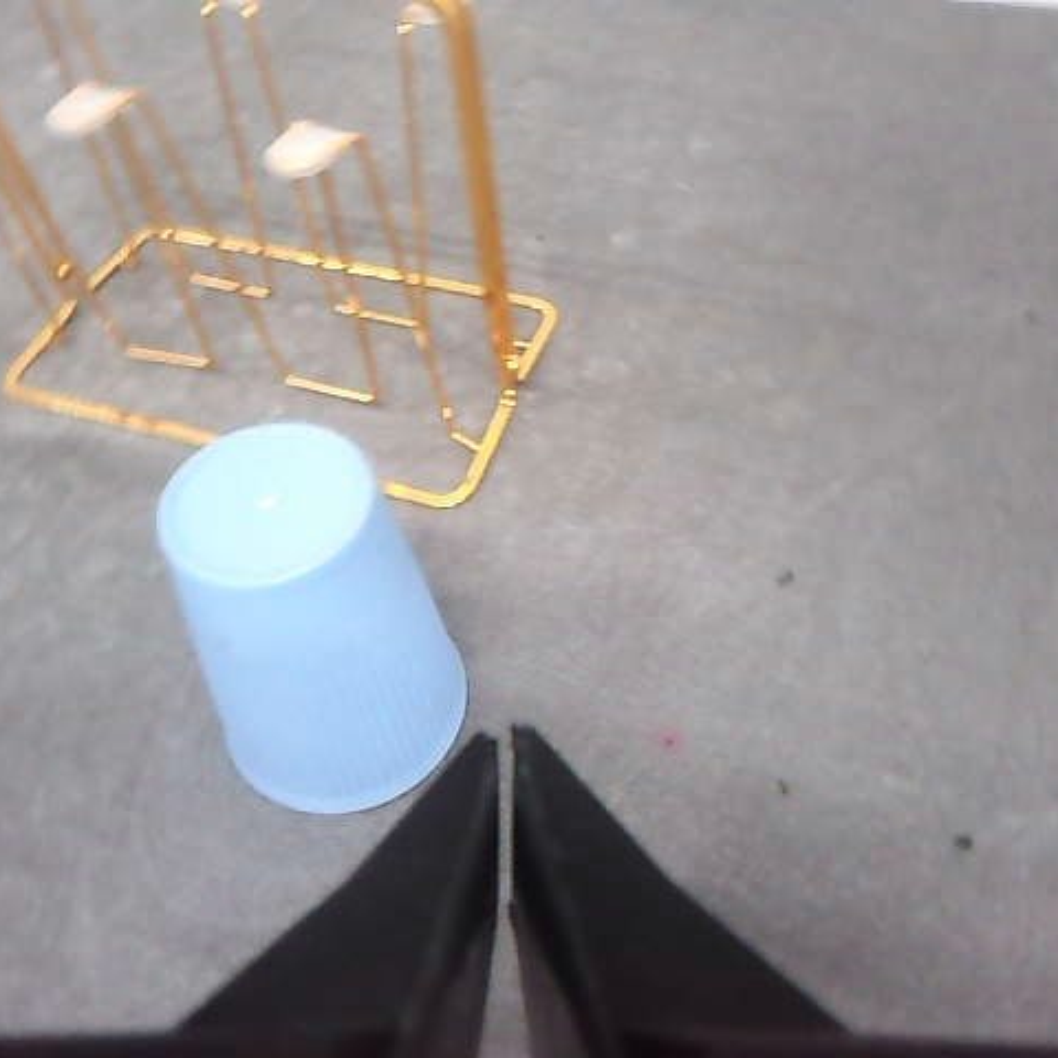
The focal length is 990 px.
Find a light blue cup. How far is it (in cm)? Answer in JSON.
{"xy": [329, 655], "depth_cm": 26.8}
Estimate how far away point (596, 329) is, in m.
0.450
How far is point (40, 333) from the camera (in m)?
0.474
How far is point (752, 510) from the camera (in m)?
0.381
